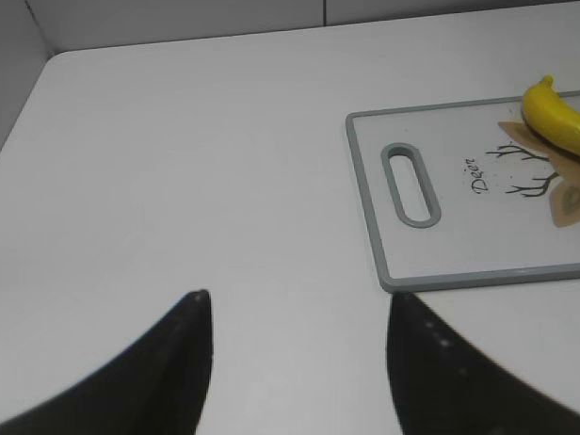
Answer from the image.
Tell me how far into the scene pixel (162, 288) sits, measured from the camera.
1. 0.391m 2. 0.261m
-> 1. 0.391m
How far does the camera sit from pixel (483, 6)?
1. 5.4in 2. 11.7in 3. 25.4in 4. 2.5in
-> 3. 25.4in
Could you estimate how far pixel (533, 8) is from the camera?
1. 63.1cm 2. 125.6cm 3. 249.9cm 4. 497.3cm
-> 1. 63.1cm
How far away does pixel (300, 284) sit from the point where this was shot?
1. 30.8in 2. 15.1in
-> 2. 15.1in
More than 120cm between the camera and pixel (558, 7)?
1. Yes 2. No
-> 2. No
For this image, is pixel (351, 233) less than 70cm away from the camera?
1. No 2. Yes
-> 2. Yes
